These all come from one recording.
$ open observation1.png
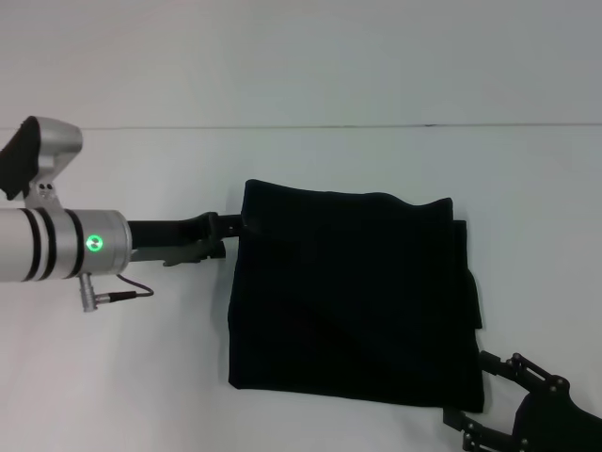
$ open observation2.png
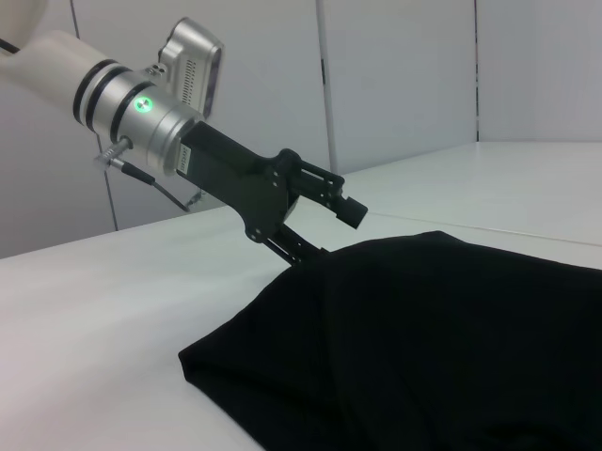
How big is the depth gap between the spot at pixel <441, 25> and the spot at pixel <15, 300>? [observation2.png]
About 615 mm
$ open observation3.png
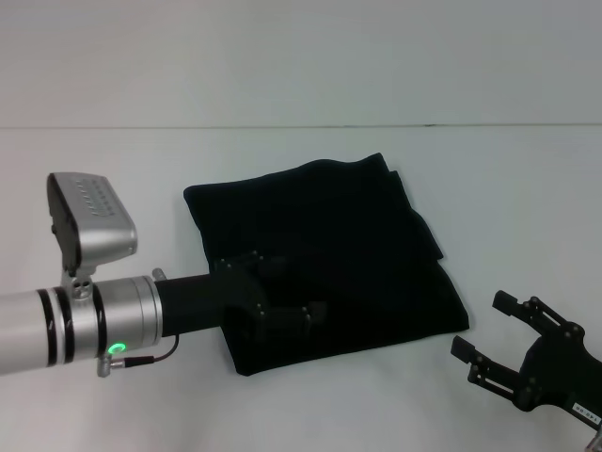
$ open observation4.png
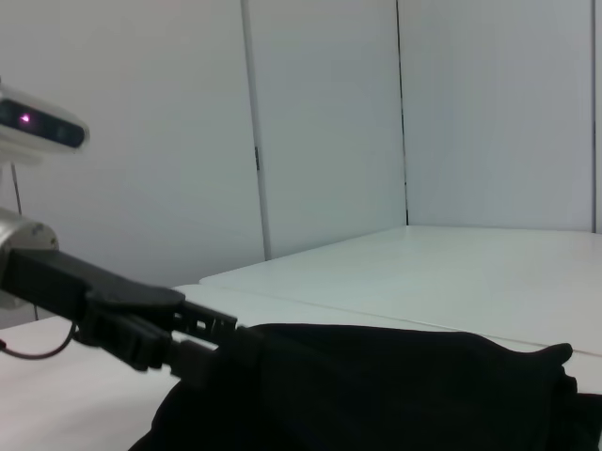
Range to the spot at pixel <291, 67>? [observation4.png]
About 1090 mm
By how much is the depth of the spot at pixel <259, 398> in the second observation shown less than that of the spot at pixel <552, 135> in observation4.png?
719 mm
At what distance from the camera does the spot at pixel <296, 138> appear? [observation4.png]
About 1114 mm
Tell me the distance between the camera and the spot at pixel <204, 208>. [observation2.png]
About 1010 mm
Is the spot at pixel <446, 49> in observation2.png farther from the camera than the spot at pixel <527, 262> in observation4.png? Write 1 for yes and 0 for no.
1
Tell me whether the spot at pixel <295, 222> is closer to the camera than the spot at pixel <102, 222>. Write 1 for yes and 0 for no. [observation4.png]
0
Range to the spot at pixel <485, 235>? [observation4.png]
About 1113 mm
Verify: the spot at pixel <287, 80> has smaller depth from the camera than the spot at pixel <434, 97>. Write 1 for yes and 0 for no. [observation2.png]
1
